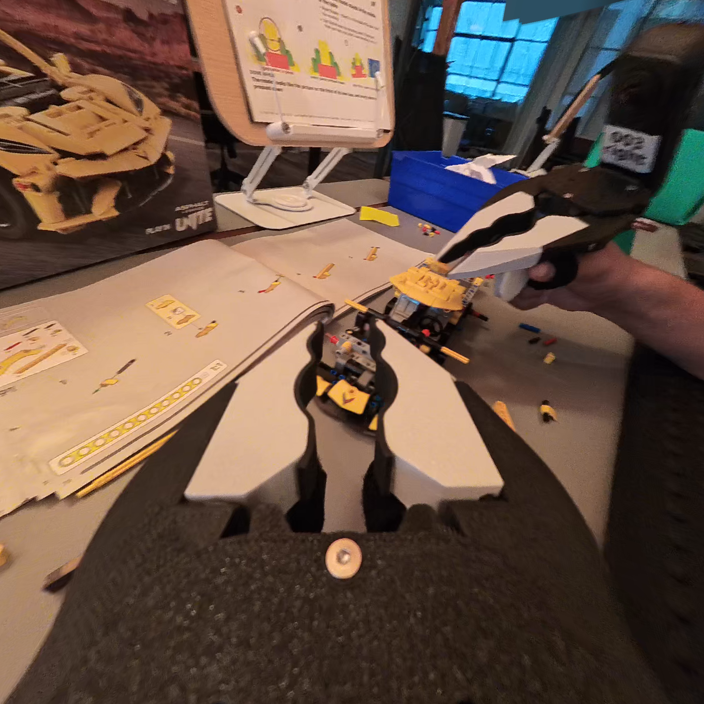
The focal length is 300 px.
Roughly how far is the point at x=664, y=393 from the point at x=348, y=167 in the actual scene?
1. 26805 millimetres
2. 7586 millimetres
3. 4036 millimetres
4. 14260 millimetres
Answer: 3.
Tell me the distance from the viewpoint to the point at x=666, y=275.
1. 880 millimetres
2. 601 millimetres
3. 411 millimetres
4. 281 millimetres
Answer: 4.
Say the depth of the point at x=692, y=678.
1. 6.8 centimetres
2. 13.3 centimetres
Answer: 2.
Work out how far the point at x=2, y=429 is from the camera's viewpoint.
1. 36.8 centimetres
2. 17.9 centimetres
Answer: 2.
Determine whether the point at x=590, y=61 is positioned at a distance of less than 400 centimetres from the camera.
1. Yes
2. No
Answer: 2.
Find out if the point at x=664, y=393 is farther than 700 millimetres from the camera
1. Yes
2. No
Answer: 2.
